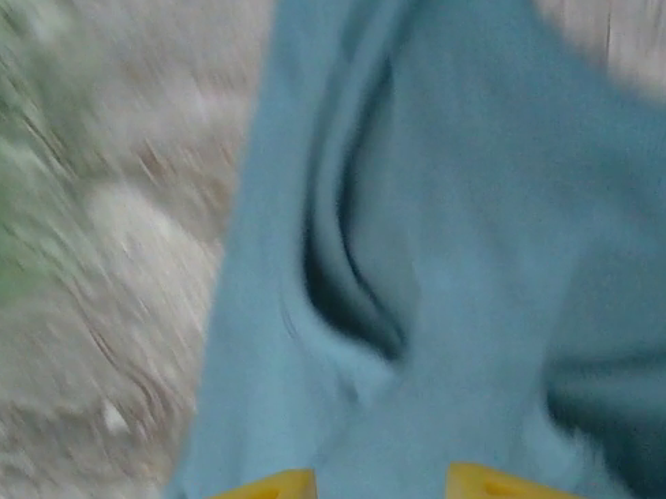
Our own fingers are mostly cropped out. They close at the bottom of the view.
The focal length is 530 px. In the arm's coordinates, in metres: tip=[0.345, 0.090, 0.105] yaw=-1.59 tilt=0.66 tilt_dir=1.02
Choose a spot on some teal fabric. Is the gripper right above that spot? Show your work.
Teal fabric: pixel (532, 271)
Going straight down, the gripper lands at: (538, 370)
Offset right in the picture ≈ -0.002 m
Offset up in the picture ≈ 0.031 m
Picture right, in the arm's axes = (cos(yaw), sin(yaw)) = (cos(-1.59), sin(-1.59)) = (-0.019, -1.000)
Picture up, in the arm's axes = (-sin(yaw), cos(yaw)) = (1.000, -0.019)
Move = offset right · picture right + offset up · picture up = -0.002 · (-0.019, -1.000) + 0.031 · (1.000, -0.019) = (0.031, 0.001) m
New position = tip + move = (0.345, 0.090) + (0.031, 0.001) = (0.376, 0.091) m
Length of the move = √(0.031² + 0.001²) = 0.031 m
Lined up (within 0.02 m)? 0.031 ≥ 0.02, so no
